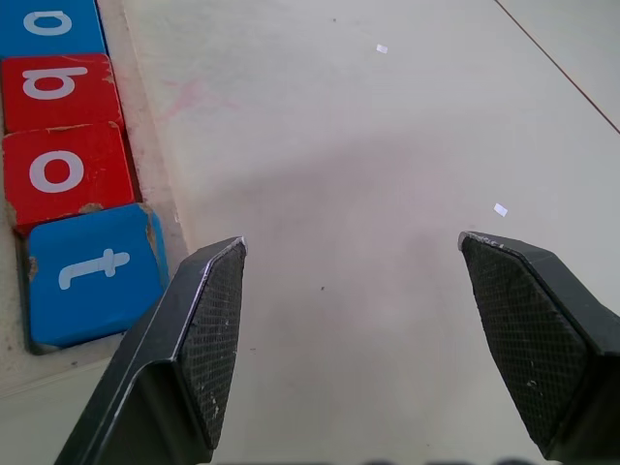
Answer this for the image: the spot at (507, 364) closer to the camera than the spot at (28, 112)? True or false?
true

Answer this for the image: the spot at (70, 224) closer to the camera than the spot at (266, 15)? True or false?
true

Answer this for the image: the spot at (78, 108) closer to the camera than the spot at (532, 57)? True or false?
true

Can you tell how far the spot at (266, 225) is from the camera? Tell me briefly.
About 0.127m.

